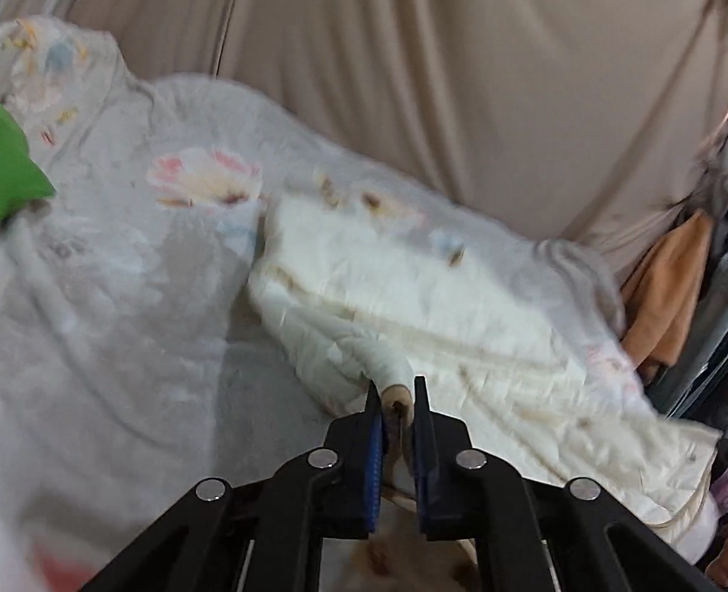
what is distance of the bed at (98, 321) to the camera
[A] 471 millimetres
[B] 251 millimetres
B
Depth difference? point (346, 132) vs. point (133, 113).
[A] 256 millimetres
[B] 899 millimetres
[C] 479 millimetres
A
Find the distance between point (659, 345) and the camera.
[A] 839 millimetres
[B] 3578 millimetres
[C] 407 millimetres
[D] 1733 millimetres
A
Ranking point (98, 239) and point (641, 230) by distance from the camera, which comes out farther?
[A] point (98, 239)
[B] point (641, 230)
B
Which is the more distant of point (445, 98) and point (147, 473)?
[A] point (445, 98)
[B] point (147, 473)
A
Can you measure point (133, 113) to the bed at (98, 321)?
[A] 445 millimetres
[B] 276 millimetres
A
